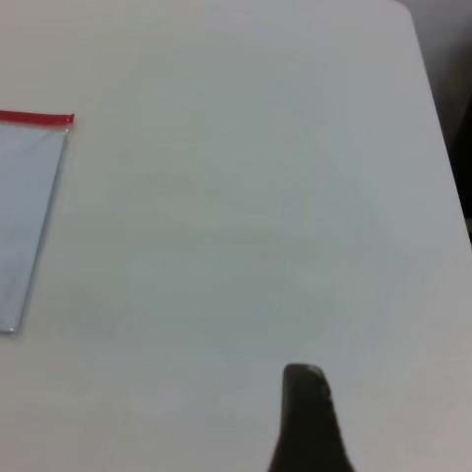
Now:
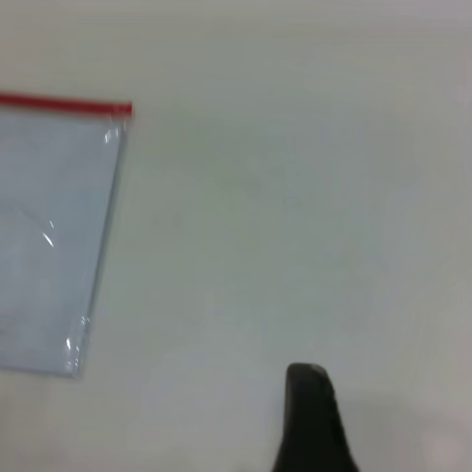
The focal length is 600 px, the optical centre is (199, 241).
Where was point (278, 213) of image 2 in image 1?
[203, 200]
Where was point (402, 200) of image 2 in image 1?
[305, 191]
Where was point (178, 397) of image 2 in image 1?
[114, 348]
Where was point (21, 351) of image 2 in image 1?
out of view
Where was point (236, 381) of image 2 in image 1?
[169, 333]
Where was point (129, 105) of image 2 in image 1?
[71, 115]
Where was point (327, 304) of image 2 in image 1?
[247, 269]
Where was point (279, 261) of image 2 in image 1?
[205, 237]
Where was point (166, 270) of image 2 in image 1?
[104, 244]
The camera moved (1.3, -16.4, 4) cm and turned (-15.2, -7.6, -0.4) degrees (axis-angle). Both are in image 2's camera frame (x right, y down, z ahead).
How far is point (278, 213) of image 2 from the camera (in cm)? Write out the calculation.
Same point in image 1: (203, 200)
Lens distortion: small
With the camera's turn undone = (203, 200) rotated by (15.2, 7.6, 0.4) degrees = (287, 32)
Shift in y = 32 - 213 = -181 px
Pixels from centre = 32 - 241 = -209 px
Depth = (focal length * move down - pixels from centre * move ahead) / shift = (600 * (-16.4) - (-209) * 4) / (-181) = (-9840 - (-836)) / (-181) = -9004 / (-181) = 49.7 cm
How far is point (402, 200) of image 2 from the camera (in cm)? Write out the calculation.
Same point in image 1: (305, 191)
Lens distortion: small
With the camera's turn undone = (305, 191) rotated by (15.2, 7.6, 0.4) degrees = (400, 19)
Shift in y = 19 - 200 = -181 px
Pixels from centre = 19 - 241 = -222 px
Depth = (focal length * move down - pixels from centre * move ahead) / shift = (600 * (-16.4) - (-222) * 4) / (-181) = (-9840 - (-888)) / (-181) = -8952 / (-181) = 49.5 cm
